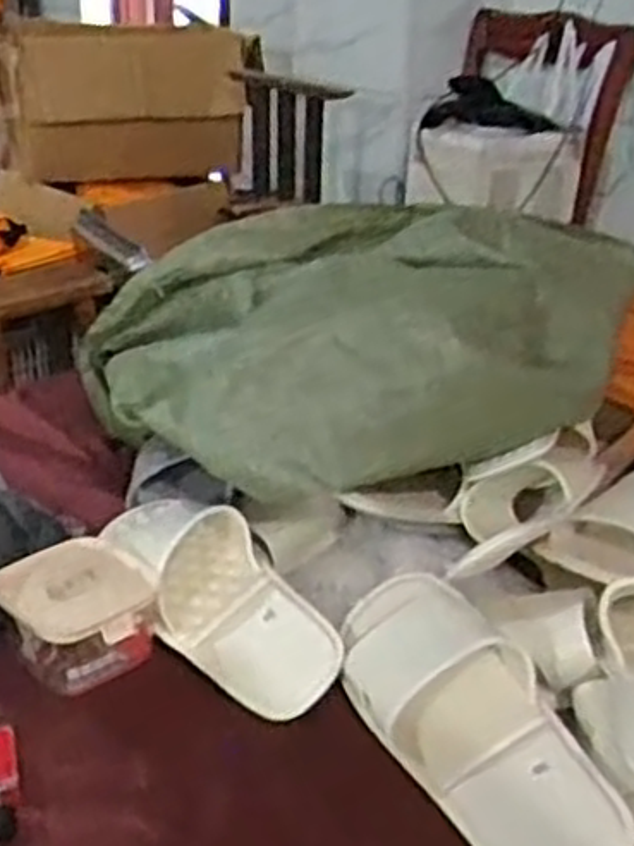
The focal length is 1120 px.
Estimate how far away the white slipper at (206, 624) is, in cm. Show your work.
Edge pixels: (142, 504), (310, 709)
Actual size across the line of sight: about 21.7 cm
Size in the image = sqrt((310 - 142)^2 + (709 - 504)^2) = 265 px
Depth = focal length * actual size / size in the image = 1120 * 21.7 / 265 = 91.7 cm
